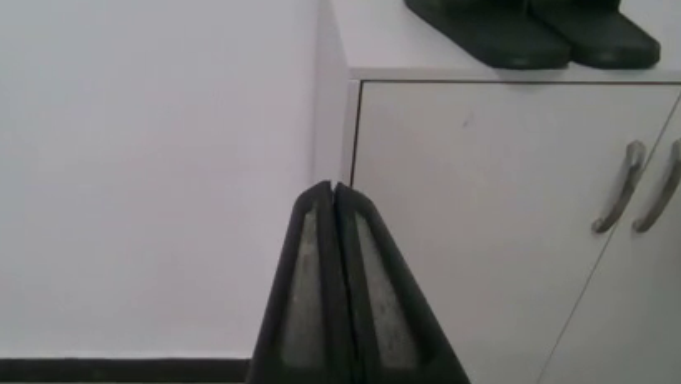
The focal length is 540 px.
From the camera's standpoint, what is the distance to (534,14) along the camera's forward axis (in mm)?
364

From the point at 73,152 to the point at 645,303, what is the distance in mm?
552

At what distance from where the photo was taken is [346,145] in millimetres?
325

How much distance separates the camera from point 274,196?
1.990 ft

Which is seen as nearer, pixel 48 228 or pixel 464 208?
pixel 464 208

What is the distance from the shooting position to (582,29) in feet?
1.120

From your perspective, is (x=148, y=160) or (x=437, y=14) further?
(x=148, y=160)

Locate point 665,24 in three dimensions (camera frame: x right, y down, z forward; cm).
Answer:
(22.6, -11.7, 40.6)

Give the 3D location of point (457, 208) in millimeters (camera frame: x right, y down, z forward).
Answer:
(77, 11, 370)

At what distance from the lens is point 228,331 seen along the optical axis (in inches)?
28.70

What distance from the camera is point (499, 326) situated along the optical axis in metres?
0.456

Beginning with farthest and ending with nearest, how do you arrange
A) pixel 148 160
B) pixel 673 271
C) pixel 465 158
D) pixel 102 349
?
pixel 102 349
pixel 148 160
pixel 673 271
pixel 465 158

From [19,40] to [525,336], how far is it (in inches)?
20.65

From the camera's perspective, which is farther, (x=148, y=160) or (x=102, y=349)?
(x=102, y=349)

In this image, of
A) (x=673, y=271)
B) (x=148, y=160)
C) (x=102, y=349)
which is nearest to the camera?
(x=673, y=271)

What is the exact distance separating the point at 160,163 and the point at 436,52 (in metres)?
0.352

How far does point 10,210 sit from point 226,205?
9.64 inches

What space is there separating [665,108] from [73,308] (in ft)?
2.184

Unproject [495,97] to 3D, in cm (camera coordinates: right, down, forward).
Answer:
(8.8, -5.4, 32.3)

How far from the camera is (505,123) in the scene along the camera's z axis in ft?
1.100

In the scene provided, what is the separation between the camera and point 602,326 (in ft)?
1.545

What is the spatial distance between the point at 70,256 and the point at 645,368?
2.047ft

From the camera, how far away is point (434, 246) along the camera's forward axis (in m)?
0.389
